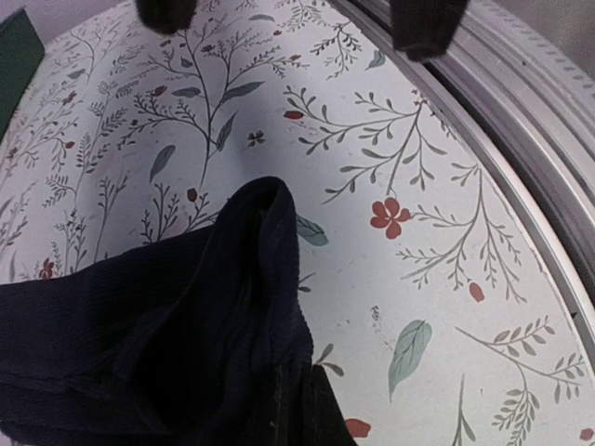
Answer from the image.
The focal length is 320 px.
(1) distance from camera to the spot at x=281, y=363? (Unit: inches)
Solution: 4
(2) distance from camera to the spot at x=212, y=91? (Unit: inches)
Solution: 8
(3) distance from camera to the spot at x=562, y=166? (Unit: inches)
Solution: 5
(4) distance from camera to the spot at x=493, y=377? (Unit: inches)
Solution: 4
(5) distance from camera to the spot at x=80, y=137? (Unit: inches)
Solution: 8
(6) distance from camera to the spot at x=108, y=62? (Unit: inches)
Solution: 10
